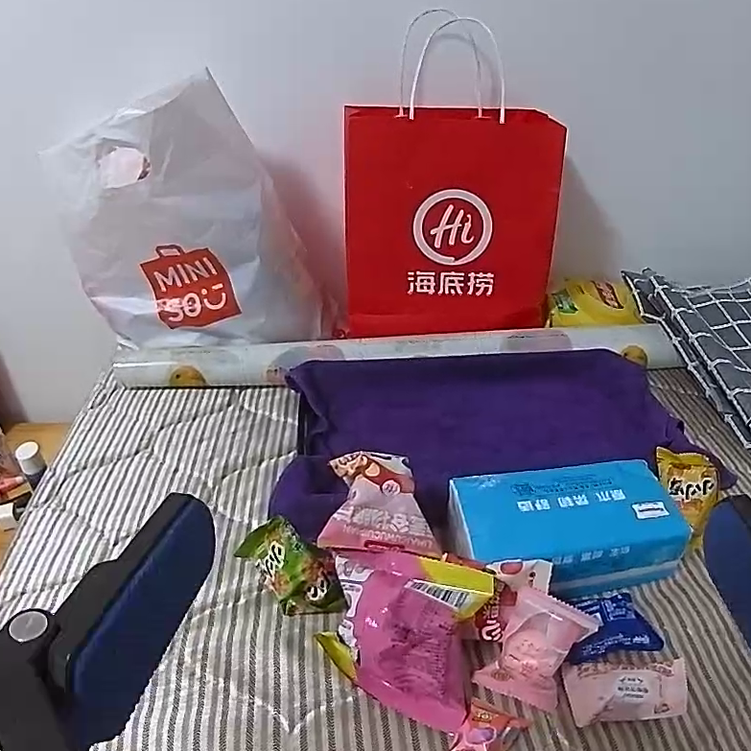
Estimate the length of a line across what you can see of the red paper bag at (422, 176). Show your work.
Real span ~ 22.7 cm
Edges: (344, 178), (561, 175)
Span in the image = sqrt((561 - 344)**2 + (178 - 175)**2) = 217 px
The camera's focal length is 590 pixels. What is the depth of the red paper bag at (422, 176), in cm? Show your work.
Depth = focal length * real span / span in the image = 590 * 22.7 / 217 = 61.7 cm
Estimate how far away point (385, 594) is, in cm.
30.1
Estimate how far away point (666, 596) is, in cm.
37.8
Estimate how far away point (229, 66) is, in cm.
58.9
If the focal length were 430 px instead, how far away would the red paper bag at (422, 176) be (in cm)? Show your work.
Depth = focal length * real span / span in the image = 430 * 22.7 / 217 = 45.0 cm
